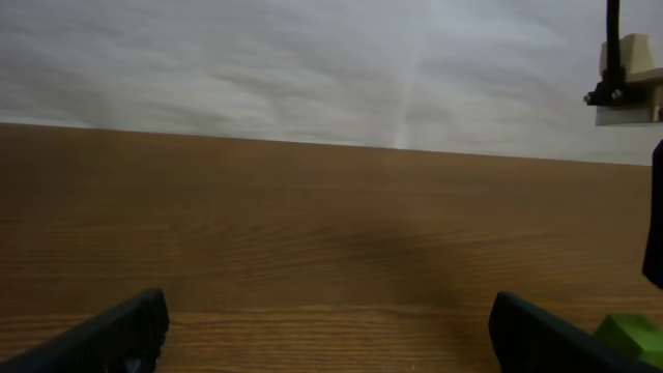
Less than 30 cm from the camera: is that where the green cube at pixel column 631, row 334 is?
Yes
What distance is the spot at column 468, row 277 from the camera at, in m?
0.376 m
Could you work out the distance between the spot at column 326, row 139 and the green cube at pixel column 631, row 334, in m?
0.511 m
